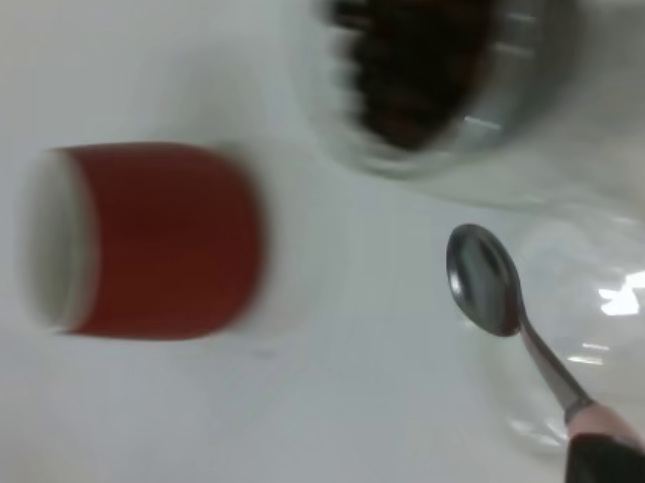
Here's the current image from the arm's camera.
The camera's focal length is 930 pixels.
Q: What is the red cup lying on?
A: A white surface
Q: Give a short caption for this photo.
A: Spoon, red cup and clear containers
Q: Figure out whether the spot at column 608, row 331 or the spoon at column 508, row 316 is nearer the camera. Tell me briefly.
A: Closer: the spoon
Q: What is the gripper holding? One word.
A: Spoon
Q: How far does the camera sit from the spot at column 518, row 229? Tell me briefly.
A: Roughly 30.9 cm from the viewpoint.
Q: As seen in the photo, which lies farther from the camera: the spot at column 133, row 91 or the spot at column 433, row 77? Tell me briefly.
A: Farther: the spot at column 133, row 91
